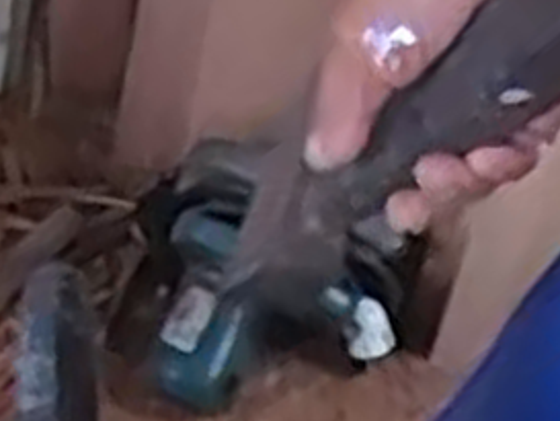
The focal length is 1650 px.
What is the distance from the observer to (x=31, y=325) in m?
0.669

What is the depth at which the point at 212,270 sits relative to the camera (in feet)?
4.397

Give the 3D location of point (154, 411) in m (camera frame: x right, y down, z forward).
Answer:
(-0.104, 0.167, 1.376)

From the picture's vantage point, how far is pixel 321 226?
68.0 cm

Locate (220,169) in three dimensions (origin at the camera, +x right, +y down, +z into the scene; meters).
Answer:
(-0.048, -0.033, 1.338)

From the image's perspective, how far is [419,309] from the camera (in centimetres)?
138.9

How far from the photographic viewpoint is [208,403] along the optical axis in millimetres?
1379

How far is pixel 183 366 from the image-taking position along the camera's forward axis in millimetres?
1377

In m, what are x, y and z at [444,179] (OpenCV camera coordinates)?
(0.057, -0.011, 0.583)

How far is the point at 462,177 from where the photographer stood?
0.584 metres

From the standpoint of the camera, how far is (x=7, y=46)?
5.350 ft

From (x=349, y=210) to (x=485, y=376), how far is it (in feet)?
0.971

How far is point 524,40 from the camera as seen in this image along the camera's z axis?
1.731ft
